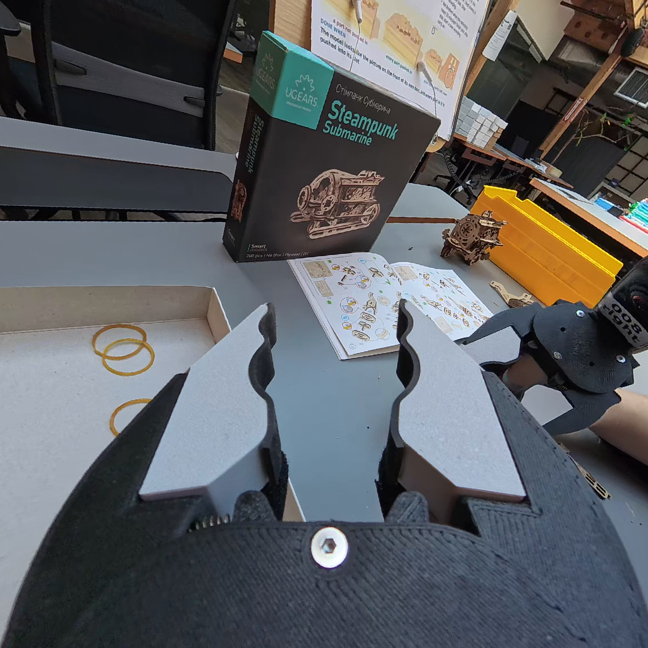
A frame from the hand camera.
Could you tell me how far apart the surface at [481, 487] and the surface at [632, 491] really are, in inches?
15.6
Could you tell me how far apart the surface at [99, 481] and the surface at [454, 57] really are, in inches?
23.3
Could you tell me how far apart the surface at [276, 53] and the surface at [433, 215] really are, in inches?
21.9
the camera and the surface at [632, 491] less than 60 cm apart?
yep
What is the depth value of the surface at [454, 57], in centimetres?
43.3
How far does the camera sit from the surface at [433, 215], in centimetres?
68.6
